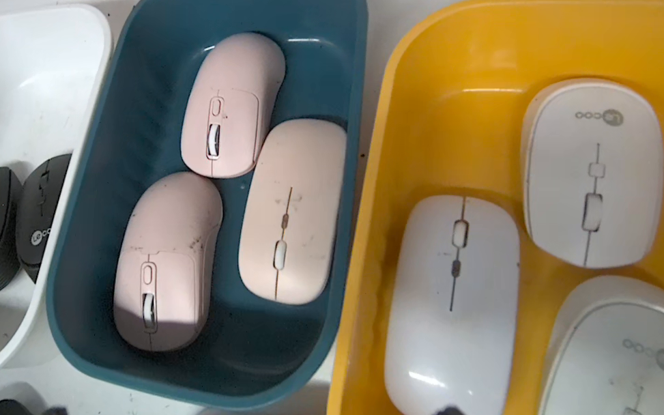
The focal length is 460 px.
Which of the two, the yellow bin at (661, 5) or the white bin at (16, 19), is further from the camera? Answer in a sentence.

When the yellow bin at (661, 5) and the white bin at (16, 19) are compared by camera distance, the farther is the white bin.

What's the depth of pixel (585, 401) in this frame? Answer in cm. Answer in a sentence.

The estimated depth of pixel (585, 401) from the camera is 22.6 cm.

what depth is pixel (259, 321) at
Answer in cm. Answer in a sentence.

The estimated depth of pixel (259, 321) from the camera is 27.8 cm.

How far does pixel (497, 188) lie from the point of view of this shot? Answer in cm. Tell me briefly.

The scene depth at pixel (497, 188) is 28.4 cm.

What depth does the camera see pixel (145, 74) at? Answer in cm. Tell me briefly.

From the lens, pixel (145, 74) is about 30.4 cm away.

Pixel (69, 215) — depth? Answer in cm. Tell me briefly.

Pixel (69, 215) lies at roughly 24.7 cm from the camera.

